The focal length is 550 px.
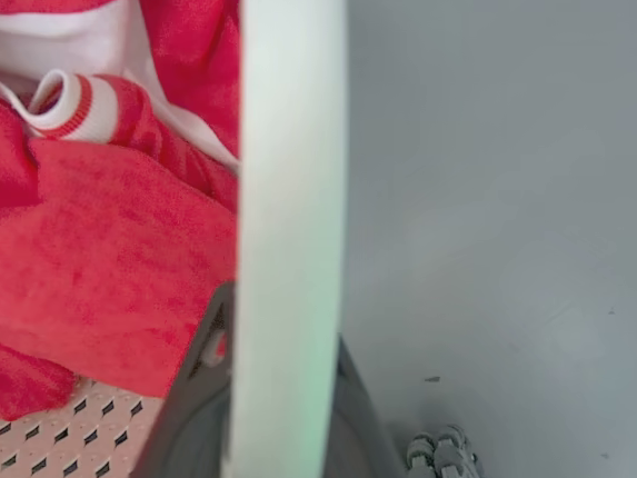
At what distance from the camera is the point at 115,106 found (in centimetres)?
15.0

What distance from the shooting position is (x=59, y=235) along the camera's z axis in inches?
5.71

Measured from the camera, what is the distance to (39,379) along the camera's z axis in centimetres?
20.3

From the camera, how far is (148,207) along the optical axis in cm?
15.3

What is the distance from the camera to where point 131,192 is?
0.152 metres

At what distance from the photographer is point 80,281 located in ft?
0.490

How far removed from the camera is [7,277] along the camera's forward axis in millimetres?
144

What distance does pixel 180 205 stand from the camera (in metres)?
0.156

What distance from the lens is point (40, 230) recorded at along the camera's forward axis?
144 mm
